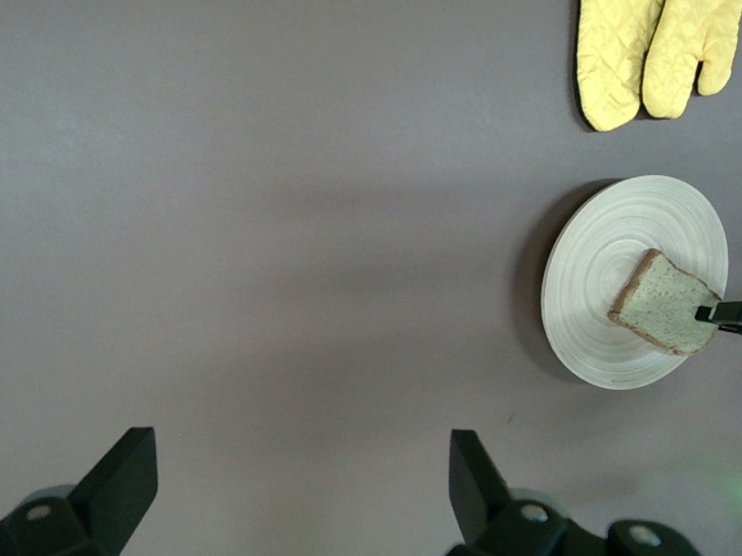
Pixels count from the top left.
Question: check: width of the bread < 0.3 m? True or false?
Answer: true

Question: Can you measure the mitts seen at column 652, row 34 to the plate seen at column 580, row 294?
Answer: 0.350 m

